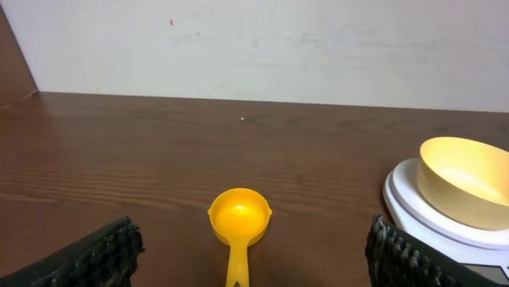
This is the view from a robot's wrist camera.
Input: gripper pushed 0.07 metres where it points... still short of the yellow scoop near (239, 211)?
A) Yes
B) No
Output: A)
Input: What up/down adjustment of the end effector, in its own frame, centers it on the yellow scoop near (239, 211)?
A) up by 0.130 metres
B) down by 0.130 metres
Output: B)
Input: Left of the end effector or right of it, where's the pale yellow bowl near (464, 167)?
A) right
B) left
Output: A)
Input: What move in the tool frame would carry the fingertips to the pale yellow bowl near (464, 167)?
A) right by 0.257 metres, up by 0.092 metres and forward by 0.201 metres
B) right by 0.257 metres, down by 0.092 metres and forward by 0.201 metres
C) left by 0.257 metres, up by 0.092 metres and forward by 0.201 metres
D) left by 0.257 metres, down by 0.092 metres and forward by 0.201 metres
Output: B)
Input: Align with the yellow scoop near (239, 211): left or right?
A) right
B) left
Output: B)
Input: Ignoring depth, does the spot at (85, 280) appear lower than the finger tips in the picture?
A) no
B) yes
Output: B)
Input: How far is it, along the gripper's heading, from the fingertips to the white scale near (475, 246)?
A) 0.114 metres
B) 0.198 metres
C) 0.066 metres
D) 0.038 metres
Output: A)
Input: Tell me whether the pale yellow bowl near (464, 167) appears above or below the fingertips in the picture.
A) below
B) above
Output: B)
